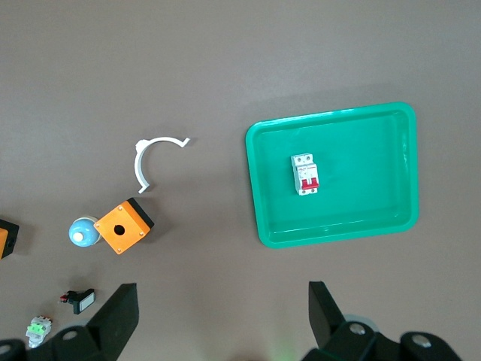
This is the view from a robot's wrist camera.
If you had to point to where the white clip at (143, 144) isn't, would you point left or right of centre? right
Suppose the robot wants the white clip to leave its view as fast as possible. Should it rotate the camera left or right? right
